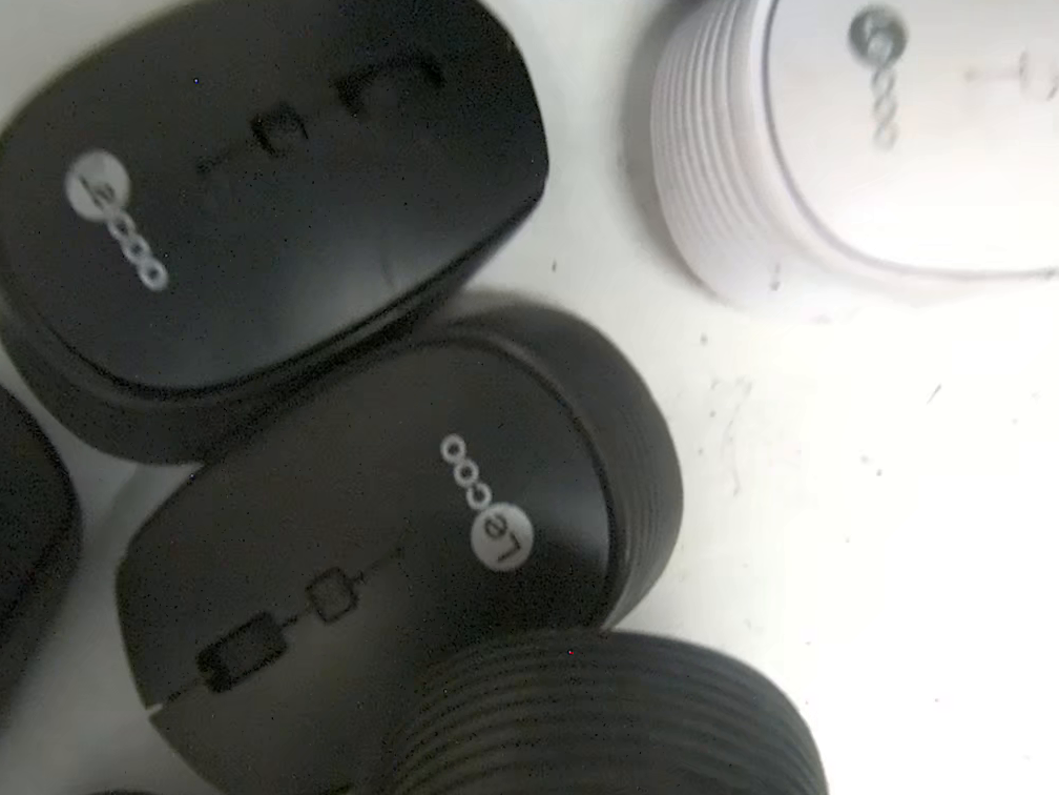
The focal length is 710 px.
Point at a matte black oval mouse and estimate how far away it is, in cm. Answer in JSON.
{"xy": [452, 503], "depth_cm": 10.5}
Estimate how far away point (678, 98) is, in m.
0.122
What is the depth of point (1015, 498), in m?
0.140
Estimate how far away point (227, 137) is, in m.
0.105
